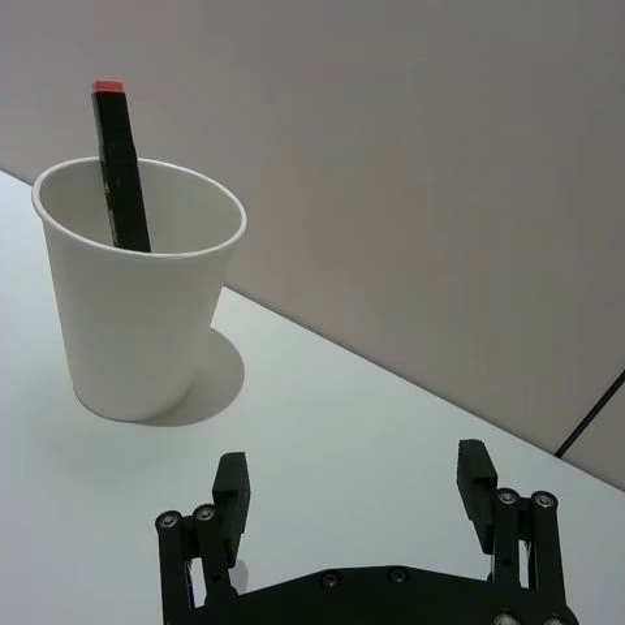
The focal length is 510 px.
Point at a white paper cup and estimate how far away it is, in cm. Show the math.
Location: (137, 311)
Opposite edges: (58, 300), (227, 264)
Size in the image = √((227 − 58)² + (300 − 264)²) = 173 px
Actual size ≈ 7.5 cm
Distance = focal length × actual size ÷ size in the image = 510 × 7.5 ÷ 173 = 22.1 cm
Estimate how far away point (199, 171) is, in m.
0.343
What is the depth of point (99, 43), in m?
0.330
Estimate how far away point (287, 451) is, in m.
0.278
